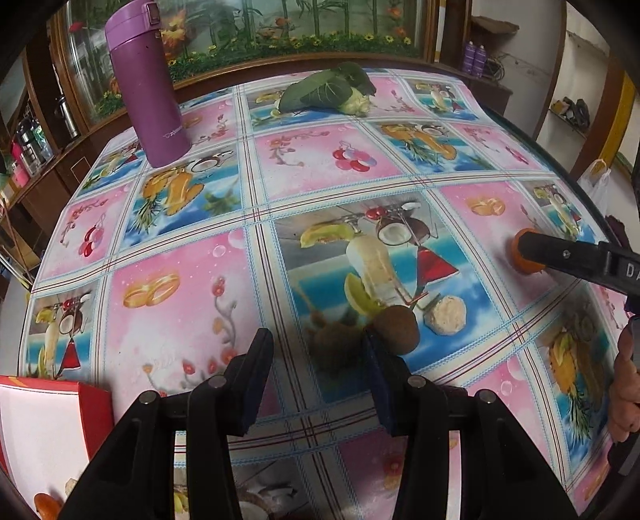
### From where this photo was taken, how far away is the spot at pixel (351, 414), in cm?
About 10.8 centimetres.

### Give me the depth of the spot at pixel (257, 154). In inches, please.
About 9.2 inches.

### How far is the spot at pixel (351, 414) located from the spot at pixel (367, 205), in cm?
About 14.6 centimetres.

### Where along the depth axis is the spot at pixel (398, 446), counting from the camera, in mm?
About 96 millimetres.

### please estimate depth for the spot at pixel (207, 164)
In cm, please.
About 23.3 centimetres.

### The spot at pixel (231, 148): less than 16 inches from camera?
Yep.

